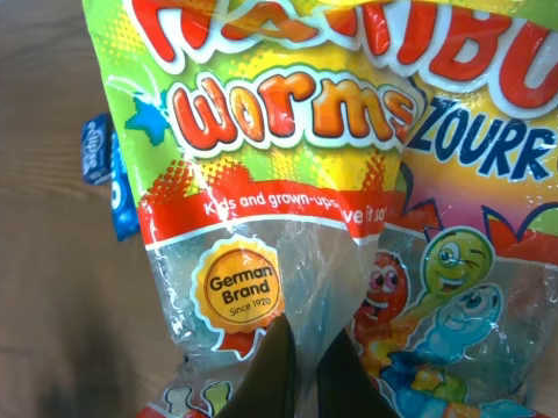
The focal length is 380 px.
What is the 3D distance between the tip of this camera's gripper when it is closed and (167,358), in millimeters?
295

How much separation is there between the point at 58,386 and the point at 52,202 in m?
0.216

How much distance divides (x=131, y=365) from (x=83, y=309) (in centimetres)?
9.4

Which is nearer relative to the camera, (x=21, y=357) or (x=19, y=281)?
(x=21, y=357)

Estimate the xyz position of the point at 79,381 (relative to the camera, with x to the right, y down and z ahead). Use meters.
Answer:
(-0.201, 0.175, 0.392)

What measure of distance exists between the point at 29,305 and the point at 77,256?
0.089m

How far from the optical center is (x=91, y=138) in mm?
443

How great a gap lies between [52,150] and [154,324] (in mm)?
299

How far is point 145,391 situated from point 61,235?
0.223 meters

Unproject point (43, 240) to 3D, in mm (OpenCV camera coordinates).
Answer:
(-286, 39, 474)

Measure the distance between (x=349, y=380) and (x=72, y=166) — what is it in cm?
50.5

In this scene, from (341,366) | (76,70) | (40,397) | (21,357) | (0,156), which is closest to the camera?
(341,366)

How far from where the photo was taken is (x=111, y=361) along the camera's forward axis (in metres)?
0.380

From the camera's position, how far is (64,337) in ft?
1.372

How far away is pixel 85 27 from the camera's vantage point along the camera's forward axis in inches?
21.74

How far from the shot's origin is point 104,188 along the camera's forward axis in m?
0.446

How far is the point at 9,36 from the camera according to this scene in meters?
0.654

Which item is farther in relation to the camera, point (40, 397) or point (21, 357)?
point (21, 357)

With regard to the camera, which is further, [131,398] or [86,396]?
[86,396]

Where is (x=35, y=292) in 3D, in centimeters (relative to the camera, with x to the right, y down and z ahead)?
(-28.6, 9.8, 45.8)

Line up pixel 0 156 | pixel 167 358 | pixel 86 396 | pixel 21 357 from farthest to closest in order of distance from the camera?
pixel 0 156, pixel 21 357, pixel 86 396, pixel 167 358

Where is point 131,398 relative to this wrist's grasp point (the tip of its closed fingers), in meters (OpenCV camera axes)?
(-0.141, 0.143, 0.263)

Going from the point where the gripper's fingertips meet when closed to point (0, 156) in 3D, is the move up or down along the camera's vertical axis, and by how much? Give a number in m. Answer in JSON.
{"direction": "up", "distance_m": 0.112}

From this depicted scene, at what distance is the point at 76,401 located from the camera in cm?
38.8

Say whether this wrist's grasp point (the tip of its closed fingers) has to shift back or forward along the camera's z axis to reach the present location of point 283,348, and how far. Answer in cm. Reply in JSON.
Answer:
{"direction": "back", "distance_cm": 1.9}

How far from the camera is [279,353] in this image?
0.245ft

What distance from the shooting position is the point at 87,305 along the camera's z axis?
1.356 feet
